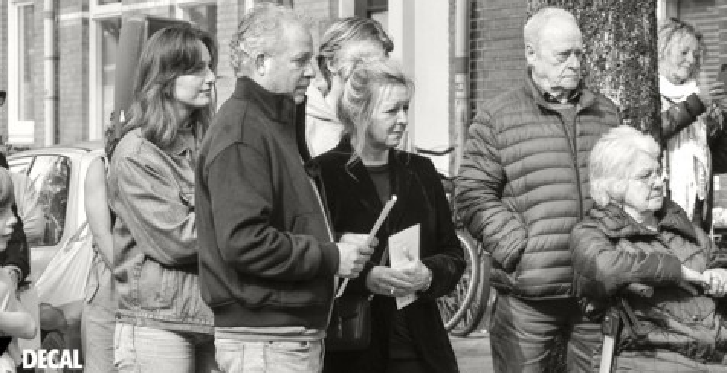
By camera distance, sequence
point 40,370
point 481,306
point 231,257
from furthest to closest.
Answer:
point 481,306, point 40,370, point 231,257

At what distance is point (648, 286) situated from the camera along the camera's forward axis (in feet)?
19.1

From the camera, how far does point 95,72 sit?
21.7 meters

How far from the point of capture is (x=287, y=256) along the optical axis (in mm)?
5044

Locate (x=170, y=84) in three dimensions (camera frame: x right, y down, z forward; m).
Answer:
(-0.70, -0.37, 6.07)

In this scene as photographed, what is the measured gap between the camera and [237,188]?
5.10 m

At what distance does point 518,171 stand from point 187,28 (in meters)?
1.39

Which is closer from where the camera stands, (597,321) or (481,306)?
(597,321)

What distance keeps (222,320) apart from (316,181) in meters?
0.65

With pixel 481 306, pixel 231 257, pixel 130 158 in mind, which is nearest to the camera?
pixel 231 257

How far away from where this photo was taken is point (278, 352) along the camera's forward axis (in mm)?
5166

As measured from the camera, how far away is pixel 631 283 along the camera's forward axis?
5.83 m

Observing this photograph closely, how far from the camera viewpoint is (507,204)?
656cm

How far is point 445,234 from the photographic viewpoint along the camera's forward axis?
6050 millimetres

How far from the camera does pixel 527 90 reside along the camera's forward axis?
6.59 metres

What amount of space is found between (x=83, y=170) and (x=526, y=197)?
4175mm

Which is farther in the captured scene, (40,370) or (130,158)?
(40,370)

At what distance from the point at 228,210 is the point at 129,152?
1075 mm

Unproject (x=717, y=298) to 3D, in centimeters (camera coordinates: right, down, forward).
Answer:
(125, 40, 594)

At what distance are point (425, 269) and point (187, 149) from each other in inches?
42.0

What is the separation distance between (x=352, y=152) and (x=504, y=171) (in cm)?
86

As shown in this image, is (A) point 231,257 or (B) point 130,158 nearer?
(A) point 231,257

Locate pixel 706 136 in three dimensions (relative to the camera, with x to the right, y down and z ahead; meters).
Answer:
(1.67, -0.24, 8.16)
